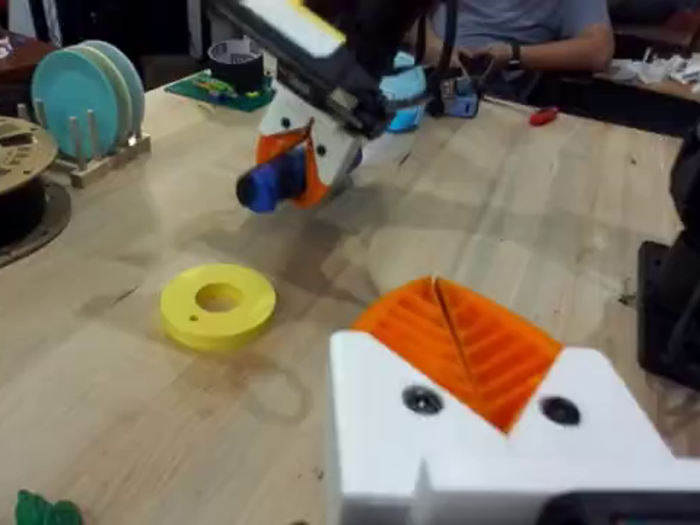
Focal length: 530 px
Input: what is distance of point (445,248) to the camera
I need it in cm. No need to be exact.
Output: 53 centimetres
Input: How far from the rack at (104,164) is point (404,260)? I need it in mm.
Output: 349 millimetres
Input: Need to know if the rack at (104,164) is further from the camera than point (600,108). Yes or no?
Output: no
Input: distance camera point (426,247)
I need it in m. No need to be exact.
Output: 0.53 metres
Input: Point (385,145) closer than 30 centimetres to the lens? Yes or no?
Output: no
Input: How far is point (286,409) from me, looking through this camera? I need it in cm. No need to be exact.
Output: 35 centimetres
